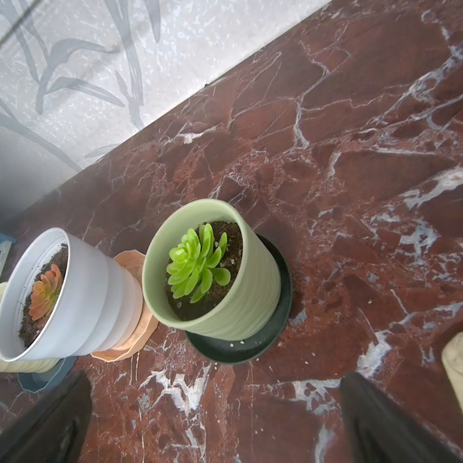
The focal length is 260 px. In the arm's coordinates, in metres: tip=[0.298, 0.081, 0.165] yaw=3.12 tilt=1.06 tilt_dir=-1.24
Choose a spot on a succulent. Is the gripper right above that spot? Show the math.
Succulent: at (193, 267)
Going straight down, the gripper lands at: (316, 385)
Gap right in the picture: about -0.066 m
Gap up in the picture: about 0.079 m
Picture right, in the arm's axes = (cos(yaw), sin(yaw)) = (cos(3.12), sin(3.12)) = (-1.000, 0.022)
Picture up, in the arm's axes = (-sin(yaw), cos(yaw)) = (-0.022, -1.000)
Move = gap right * picture right + gap up * picture up = -0.066 * (-1.000, 0.022) + 0.079 * (-0.022, -1.000) = (0.064, -0.080) m
Goal = tip + move = (0.298, 0.081) + (0.064, -0.080) = (0.362, 0.001) m
Distance to move = sqrt(0.064^2 + (-0.080)^2) = 0.102 m
Lined up (within 0.02 m)? 0.102 >= 0.02, so no
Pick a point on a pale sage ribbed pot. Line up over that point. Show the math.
Pale sage ribbed pot: at (247, 306)
Going straight down, the gripper lands at: (316, 385)
Gap right in the picture: about -0.028 m
Gap up in the picture: about 0.048 m
Picture right, in the arm's axes = (cos(yaw), sin(yaw)) = (cos(3.12), sin(3.12)) = (-1.000, 0.022)
Picture up, in the arm's axes = (-sin(yaw), cos(yaw)) = (-0.022, -1.000)
Move = gap right * picture right + gap up * picture up = -0.028 * (-1.000, 0.022) + 0.048 * (-0.022, -1.000) = (0.027, -0.049) m
Goal = tip + move = (0.298, 0.081) + (0.027, -0.049) = (0.325, 0.032) m
Distance to move = sqrt(0.027^2 + (-0.049)^2) = 0.056 m
Lined up before the move (within 0.02 m)? 0.056 >= 0.02, so no
